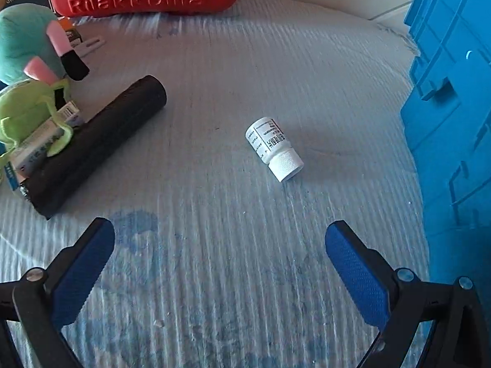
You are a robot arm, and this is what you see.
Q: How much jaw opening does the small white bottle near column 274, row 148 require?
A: Around 0.027 m.
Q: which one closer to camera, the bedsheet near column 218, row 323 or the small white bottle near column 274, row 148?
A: The bedsheet.
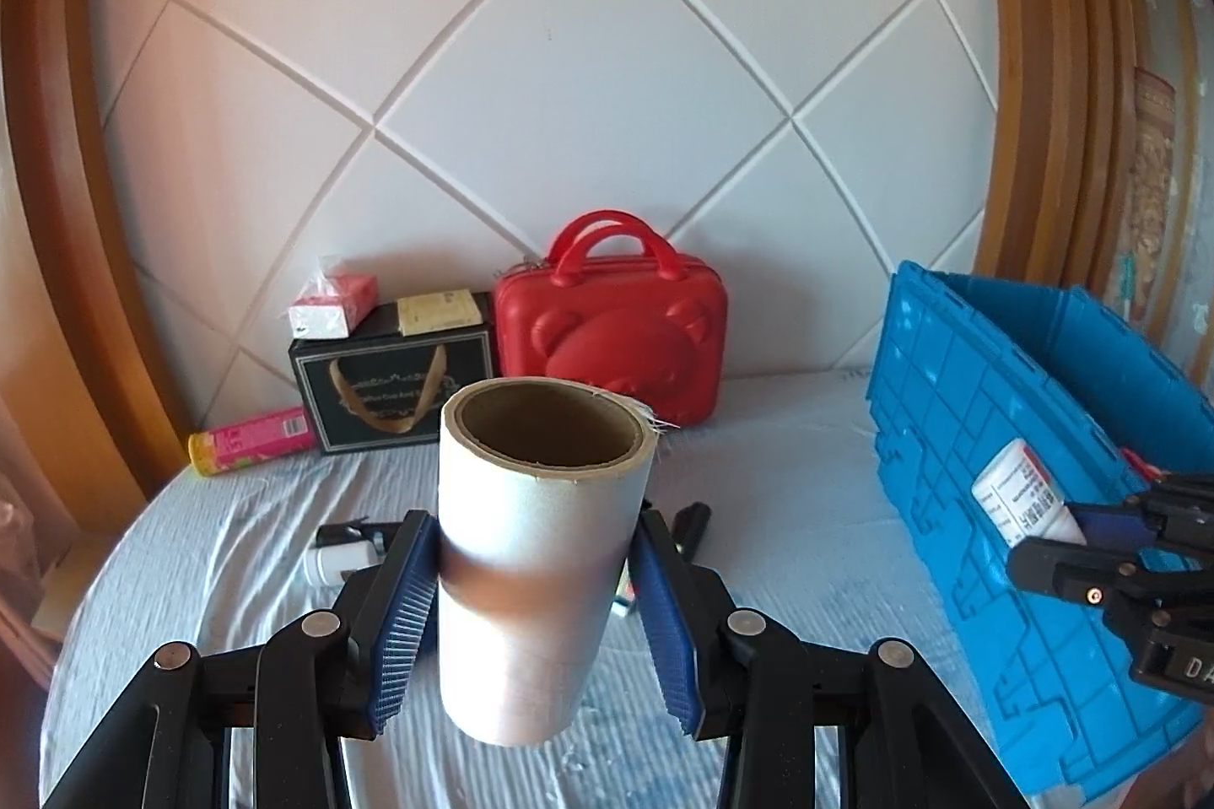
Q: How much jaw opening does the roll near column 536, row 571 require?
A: Around 0.038 m.
